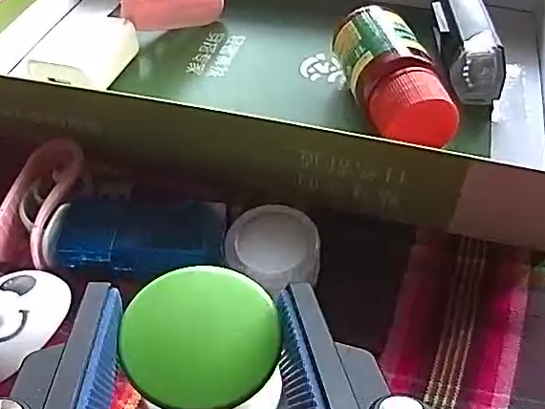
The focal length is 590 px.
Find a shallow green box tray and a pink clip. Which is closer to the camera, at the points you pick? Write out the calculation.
Shallow green box tray: pixel (512, 178), depth ≈ 14.9 cm
Pink clip: pixel (150, 1), depth ≈ 25.2 cm
Compare the depths: 14.9 < 25.2
Closer to the camera: shallow green box tray
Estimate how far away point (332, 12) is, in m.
0.269
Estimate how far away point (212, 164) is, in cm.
19.3
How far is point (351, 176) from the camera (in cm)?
17.3
